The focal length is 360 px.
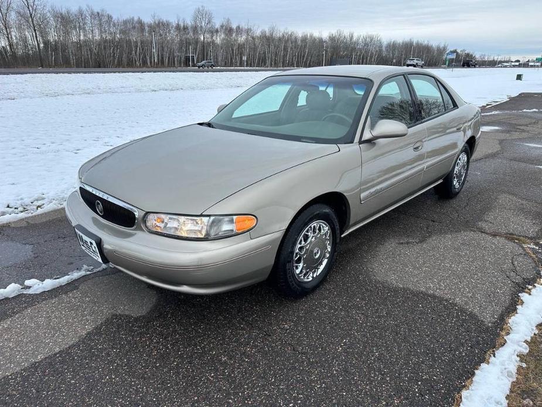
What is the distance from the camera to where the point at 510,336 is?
226 centimetres

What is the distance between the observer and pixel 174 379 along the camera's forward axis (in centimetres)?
196

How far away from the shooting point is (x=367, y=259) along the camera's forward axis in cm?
321

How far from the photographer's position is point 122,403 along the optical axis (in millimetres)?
1817

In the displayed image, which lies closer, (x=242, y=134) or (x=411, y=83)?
(x=242, y=134)

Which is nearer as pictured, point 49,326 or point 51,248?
point 49,326

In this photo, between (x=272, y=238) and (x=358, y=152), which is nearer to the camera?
(x=272, y=238)

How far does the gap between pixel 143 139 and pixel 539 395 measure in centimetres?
329

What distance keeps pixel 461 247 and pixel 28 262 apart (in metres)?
3.93

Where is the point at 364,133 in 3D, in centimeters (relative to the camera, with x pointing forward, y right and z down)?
(285, 74, -55)

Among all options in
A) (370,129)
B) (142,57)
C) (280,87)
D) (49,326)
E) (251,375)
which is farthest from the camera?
(142,57)

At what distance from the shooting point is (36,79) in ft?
57.5

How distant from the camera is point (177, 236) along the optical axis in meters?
2.04

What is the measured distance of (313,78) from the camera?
3.48m

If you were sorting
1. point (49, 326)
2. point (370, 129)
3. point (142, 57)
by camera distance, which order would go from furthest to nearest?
point (142, 57), point (370, 129), point (49, 326)

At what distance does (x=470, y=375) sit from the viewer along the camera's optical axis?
1978 mm

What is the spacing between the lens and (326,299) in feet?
8.71

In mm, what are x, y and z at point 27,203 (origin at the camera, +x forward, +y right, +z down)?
(4371, -2953, 4)

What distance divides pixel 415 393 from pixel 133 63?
70.8 metres

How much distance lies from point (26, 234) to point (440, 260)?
399cm

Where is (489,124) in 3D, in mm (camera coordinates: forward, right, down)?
(10719, 6493, -2359)

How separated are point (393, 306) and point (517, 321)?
0.79 m

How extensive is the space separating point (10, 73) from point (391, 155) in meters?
26.0
